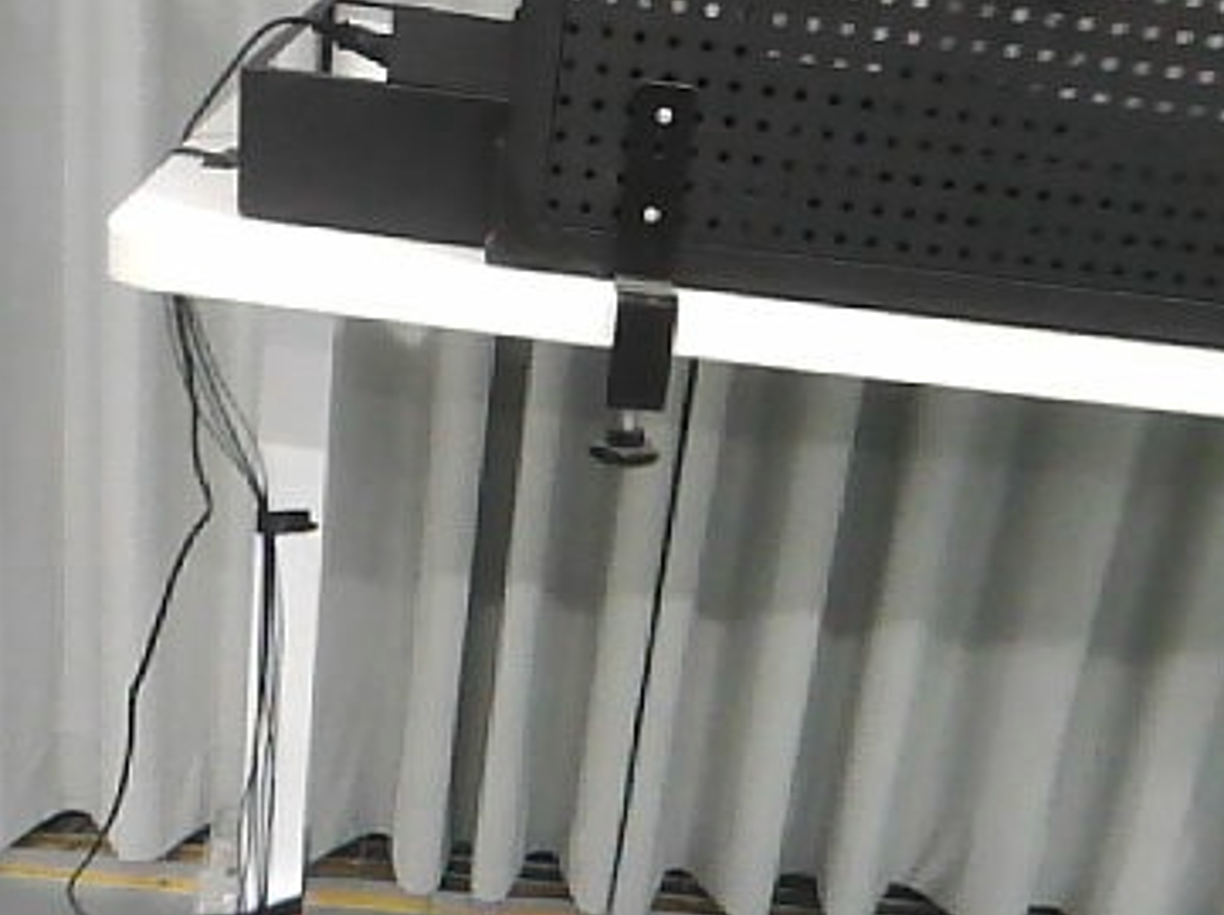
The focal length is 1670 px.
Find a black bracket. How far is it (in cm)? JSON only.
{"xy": [662, 110], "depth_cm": 79.2}
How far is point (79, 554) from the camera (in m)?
1.66
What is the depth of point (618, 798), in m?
1.71
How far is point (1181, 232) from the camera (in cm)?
83.4
